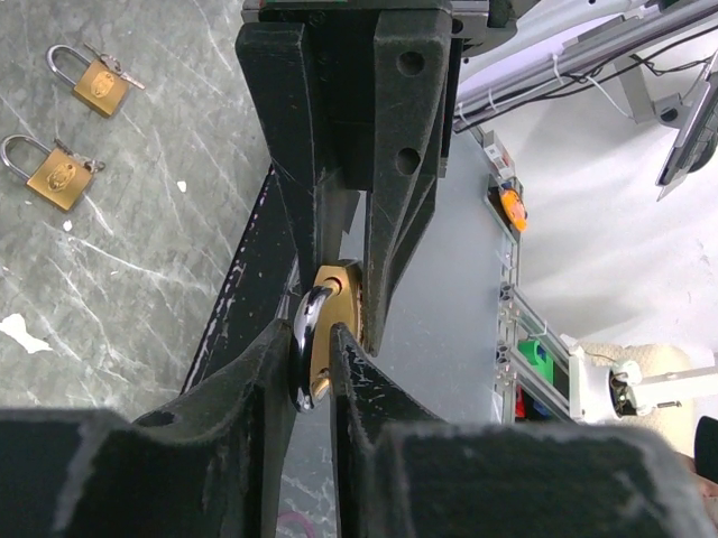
Along the camera's viewing axis, point (598, 444) is 1.3 inches out.
Along the camera's viewing axis, point (588, 174) is 47.8 inches out.
Along the camera's viewing axis, point (660, 260) is 59.6 inches out.
Along the camera's viewing axis, point (610, 196) is 50.3 inches out.
Along the camera's viewing axis, point (700, 388) is 34.2 inches out.
Along the camera's viewing axis, point (194, 313) is 15.9 inches out.
